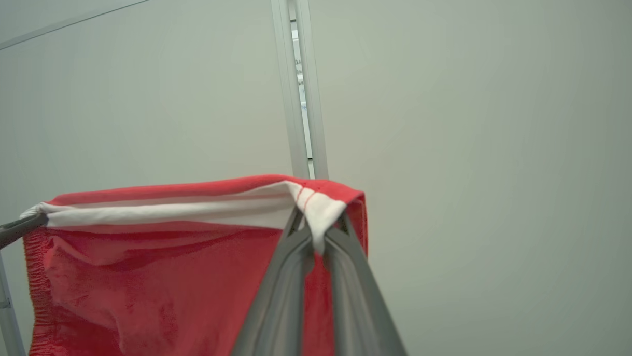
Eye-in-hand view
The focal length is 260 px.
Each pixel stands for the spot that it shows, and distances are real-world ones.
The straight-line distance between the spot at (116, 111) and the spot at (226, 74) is 0.301 meters.
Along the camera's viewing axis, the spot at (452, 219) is 0.575 meters out.
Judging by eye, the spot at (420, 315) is 0.606 meters from the camera.
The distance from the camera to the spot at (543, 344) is 0.574 meters.
